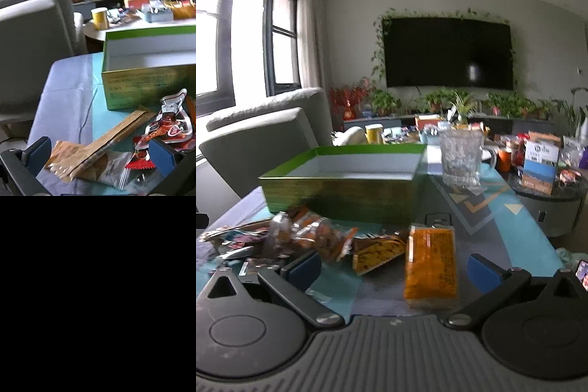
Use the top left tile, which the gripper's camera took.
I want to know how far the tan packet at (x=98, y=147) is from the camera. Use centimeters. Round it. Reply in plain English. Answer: Its depth is about 23 cm.
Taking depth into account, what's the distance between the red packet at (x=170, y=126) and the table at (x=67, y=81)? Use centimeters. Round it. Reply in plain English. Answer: About 25 cm apart.
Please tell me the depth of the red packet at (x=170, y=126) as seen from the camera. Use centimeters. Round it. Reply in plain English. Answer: Approximately 23 cm.
